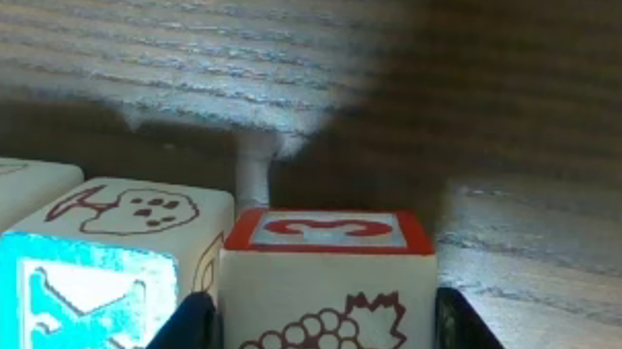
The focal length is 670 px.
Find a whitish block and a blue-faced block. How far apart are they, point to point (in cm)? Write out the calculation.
Whitish block: pixel (327, 272), depth: about 8.8 cm
Blue-faced block: pixel (111, 253), depth: about 10.0 cm
Difference in the image plane: about 3.2 cm
Depth difference = 10.0 - 8.8 = 1.2 cm
Straight-line distance = sqrt(difference in the image plane^2 + depth difference^2) = sqrt(3.2^2 + 1.2^2) = 3.4 cm
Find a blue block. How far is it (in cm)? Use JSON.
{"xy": [85, 292], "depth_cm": 10.2}
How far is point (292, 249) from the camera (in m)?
0.090
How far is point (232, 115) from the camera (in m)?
0.125
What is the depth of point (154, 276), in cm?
10.0
